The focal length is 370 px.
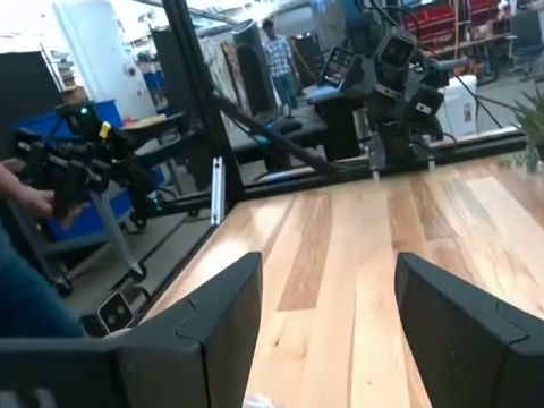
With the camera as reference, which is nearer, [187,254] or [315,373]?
[315,373]

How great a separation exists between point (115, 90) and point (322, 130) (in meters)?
2.760

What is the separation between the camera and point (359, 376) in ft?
0.841

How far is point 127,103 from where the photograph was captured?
11.505 ft

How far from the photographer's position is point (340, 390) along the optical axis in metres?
0.251

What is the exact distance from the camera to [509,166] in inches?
22.20

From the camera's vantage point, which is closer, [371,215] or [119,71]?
[371,215]

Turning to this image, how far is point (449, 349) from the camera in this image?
0.238 feet

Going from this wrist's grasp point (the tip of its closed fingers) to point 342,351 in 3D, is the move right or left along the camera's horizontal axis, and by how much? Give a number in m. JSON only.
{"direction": "right", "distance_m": 0.040}

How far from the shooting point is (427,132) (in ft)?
1.986

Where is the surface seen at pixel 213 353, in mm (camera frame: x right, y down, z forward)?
(-10, 25, 61)

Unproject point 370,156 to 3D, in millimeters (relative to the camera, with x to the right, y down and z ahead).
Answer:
(192, -92, 707)

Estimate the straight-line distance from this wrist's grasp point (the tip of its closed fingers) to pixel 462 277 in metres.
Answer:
0.285

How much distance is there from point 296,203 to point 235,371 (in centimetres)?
59.6

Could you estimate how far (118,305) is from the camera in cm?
46.7

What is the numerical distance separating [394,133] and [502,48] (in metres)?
4.030

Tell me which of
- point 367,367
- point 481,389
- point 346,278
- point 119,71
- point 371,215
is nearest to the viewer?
point 481,389

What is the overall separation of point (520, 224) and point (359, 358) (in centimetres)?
26.6

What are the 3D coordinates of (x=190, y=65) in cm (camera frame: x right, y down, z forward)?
(-14.4, -24.8, 66.3)

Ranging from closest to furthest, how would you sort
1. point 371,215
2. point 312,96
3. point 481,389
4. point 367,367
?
point 481,389
point 367,367
point 371,215
point 312,96

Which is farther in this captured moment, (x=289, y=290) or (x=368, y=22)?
(x=368, y=22)

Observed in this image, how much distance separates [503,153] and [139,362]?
0.740 metres

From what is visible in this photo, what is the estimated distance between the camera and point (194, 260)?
547mm

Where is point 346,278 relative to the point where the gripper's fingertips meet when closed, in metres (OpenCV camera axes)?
(0.065, 0.062, 0.288)

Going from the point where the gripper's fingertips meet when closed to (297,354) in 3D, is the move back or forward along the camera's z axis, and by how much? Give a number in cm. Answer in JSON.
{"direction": "forward", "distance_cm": 19.1}

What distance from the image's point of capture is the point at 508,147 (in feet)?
2.082

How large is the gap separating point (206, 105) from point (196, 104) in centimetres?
1.8
